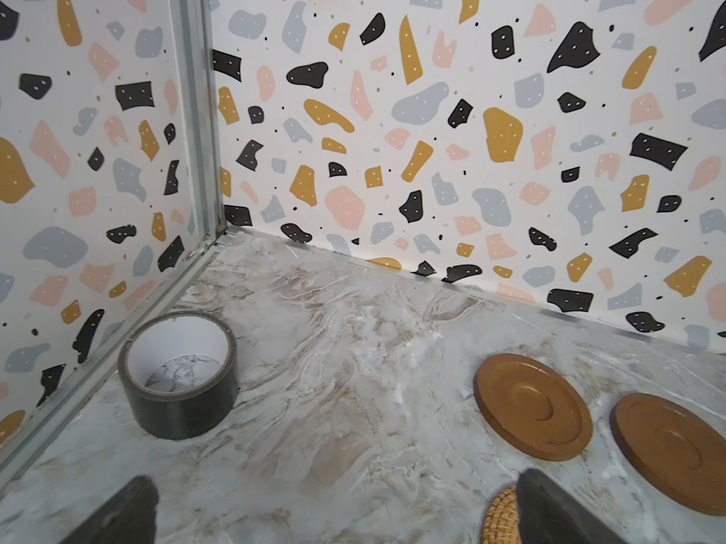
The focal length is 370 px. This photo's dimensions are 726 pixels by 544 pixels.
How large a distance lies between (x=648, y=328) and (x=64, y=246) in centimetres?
71.3

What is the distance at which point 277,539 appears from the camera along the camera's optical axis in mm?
245

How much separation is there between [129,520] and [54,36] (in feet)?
1.199

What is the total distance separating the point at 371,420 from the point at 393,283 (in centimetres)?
20.0

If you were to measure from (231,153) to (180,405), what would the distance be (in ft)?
1.153

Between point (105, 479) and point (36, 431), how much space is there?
0.127m

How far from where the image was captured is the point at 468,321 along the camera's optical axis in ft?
1.522

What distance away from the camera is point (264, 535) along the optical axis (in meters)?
0.245

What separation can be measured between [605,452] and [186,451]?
1.232 feet

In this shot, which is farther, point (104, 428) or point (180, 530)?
point (104, 428)

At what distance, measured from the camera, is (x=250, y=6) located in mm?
411

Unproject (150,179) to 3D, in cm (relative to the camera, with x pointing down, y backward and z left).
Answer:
(-10.2, -42.1, 25.4)

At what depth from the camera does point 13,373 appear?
295 mm

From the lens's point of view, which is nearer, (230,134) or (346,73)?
(346,73)

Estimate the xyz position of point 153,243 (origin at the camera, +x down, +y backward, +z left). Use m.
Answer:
(-0.033, -0.449, 0.269)

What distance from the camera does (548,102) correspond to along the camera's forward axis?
419 mm

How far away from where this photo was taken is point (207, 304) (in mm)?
403

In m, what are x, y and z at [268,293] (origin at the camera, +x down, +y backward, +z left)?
(0.026, -0.435, 0.116)

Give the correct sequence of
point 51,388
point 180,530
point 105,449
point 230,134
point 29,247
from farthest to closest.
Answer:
point 230,134, point 51,388, point 29,247, point 105,449, point 180,530

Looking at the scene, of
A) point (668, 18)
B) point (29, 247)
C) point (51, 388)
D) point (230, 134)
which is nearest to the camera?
point (29, 247)

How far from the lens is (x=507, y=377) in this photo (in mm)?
392

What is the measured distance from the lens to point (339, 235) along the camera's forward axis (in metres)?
0.544

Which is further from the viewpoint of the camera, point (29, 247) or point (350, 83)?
point (350, 83)
